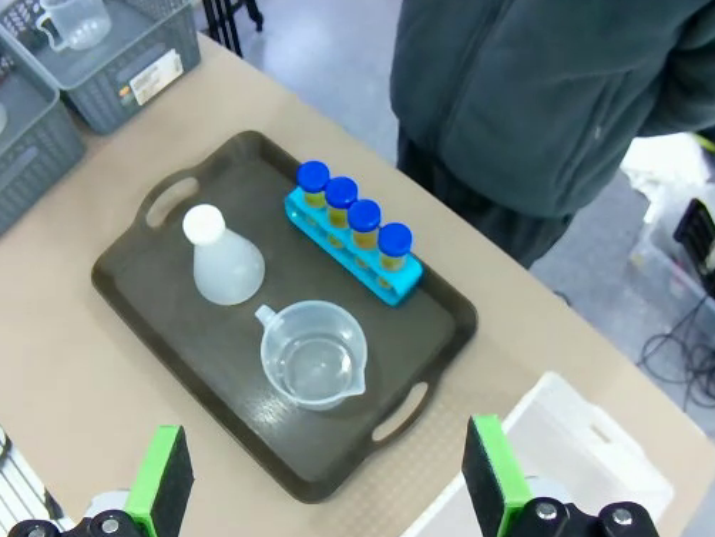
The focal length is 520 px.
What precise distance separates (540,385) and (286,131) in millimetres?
454

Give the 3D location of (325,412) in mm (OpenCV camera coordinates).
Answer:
(-34, 157, 549)

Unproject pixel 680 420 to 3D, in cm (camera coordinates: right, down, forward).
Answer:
(41.7, 18.9, 55.4)

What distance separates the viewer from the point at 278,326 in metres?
0.483

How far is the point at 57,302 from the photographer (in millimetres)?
584

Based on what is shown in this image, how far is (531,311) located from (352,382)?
0.819 ft

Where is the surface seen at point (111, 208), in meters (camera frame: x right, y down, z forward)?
(-0.326, -0.082, 0.635)

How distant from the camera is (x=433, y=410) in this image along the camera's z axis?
55.9cm

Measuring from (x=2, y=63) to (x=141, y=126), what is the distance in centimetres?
32.6

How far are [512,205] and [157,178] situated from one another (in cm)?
48.6

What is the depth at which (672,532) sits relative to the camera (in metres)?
0.501

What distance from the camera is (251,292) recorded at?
58.7 centimetres

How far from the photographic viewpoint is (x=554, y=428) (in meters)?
0.543

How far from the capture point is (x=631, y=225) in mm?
1657

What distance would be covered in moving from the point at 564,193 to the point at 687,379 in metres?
1.233

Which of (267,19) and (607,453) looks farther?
(267,19)

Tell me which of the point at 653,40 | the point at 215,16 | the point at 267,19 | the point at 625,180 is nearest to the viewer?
the point at 653,40

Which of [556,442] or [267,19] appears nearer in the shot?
[556,442]

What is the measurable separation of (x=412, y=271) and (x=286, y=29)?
1.723 metres

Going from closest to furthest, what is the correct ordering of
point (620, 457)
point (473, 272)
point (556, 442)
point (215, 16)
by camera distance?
point (620, 457), point (556, 442), point (473, 272), point (215, 16)

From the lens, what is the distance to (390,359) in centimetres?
57.4

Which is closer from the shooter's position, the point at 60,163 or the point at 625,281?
the point at 60,163

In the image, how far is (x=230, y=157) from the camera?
65.2cm
